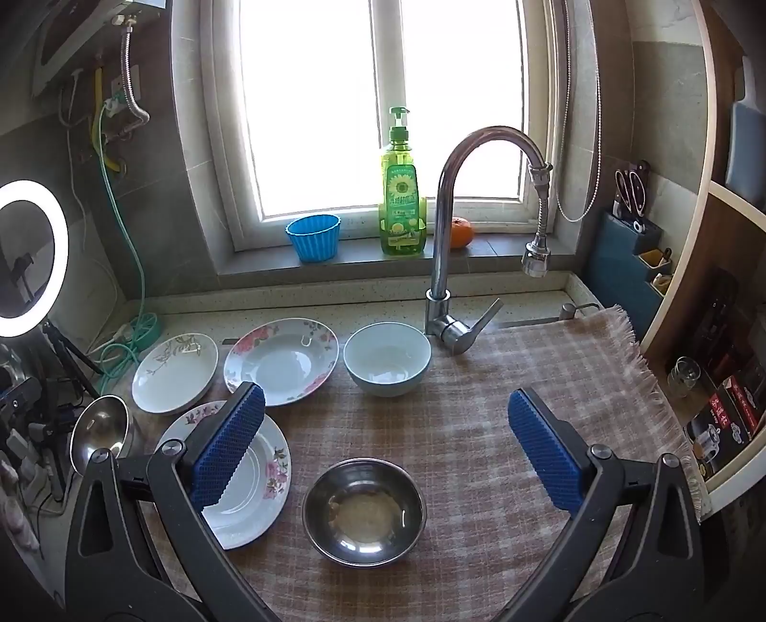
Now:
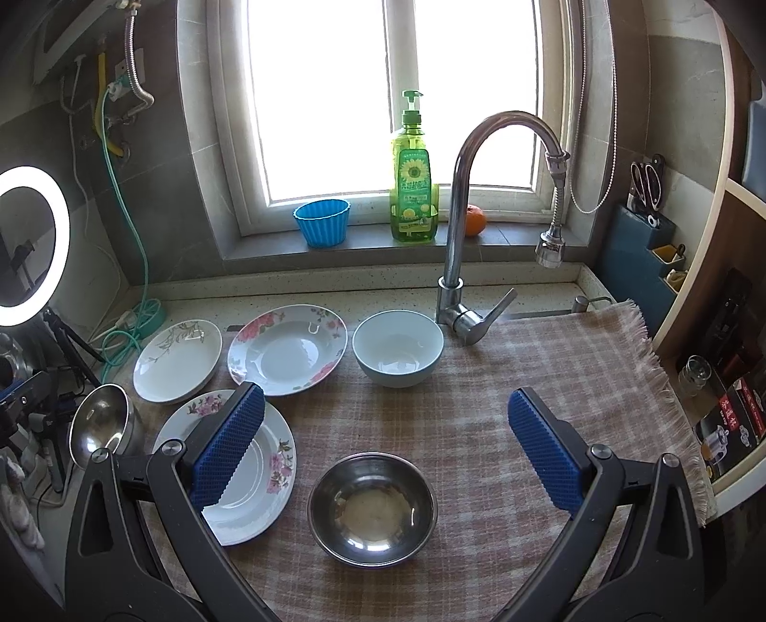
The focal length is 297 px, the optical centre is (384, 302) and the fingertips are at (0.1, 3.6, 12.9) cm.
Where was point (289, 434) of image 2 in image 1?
[283, 443]
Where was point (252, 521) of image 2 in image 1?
[249, 526]
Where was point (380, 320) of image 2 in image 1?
[370, 332]
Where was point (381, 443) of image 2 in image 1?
[373, 450]
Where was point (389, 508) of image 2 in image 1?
[381, 512]
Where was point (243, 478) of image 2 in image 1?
[240, 484]
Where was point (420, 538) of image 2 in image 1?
[410, 539]
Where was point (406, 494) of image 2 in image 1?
[396, 497]
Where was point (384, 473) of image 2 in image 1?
[375, 478]
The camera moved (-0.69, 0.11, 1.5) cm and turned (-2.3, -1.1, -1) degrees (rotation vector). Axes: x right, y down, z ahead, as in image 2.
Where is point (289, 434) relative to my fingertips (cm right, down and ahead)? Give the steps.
In image 1: (283, 443)
Lens distortion: too large to triangulate
Estimated depth ≈ 28.8 cm
Right of the camera ≈ -10.4 cm
Down from the camera ≈ 14.5 cm
From the fingertips = (right, down, depth) − fingertips = (-10.4, 14.5, 28.8) − (0.1, 3.6, 12.9) = (-10.5, 10.9, 15.9) cm
Between the fingers? no
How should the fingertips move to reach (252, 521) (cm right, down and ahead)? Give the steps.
In image 1: (249, 526)
Lens distortion: too large to triangulate
Estimated depth ≈ 21.2 cm
Right of the camera ≈ -13.2 cm
Down from the camera ≈ 22.0 cm
From the fingertips = (right, down, depth) − fingertips = (-13.2, 22.0, 21.2) − (0.1, 3.6, 12.9) = (-13.3, 18.4, 8.3) cm
Between the fingers? no
